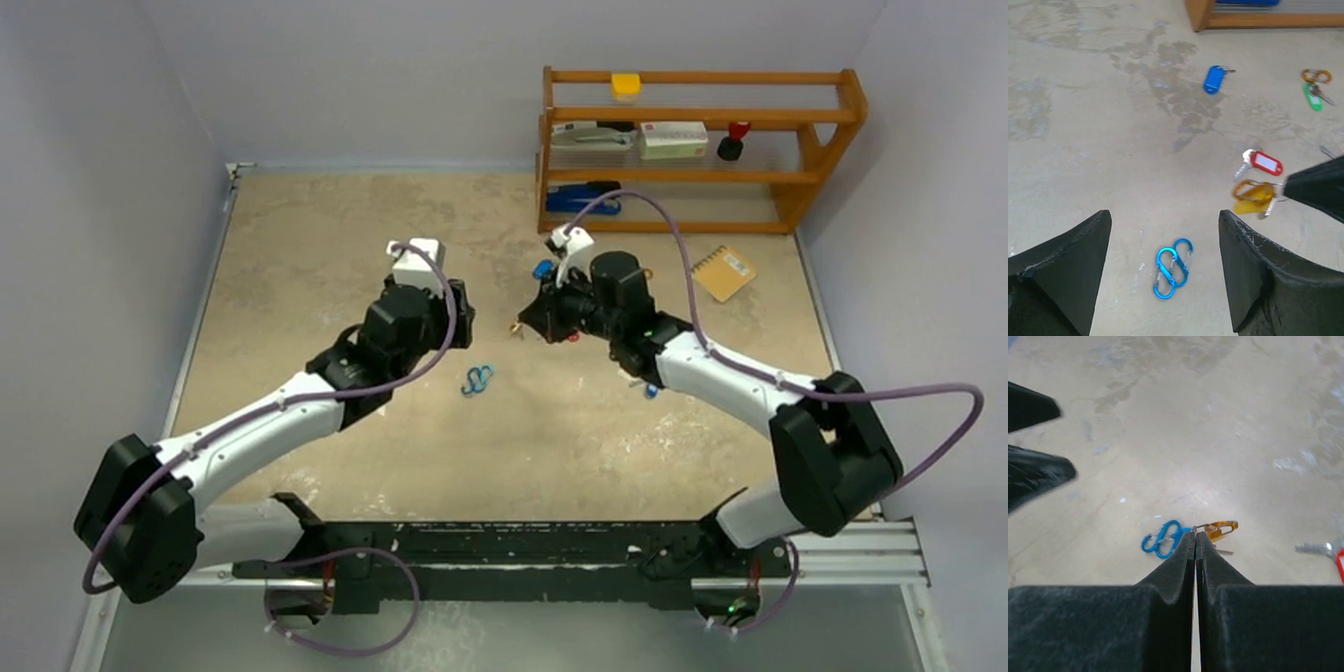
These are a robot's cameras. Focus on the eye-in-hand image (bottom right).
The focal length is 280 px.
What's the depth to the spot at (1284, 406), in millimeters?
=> roughly 284 millimeters
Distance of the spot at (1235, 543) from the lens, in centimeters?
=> roughly 27.5 centimeters
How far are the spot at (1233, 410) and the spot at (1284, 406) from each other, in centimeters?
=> roughly 5.6 centimeters
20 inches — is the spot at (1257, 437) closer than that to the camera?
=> yes
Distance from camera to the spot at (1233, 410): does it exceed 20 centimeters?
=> yes
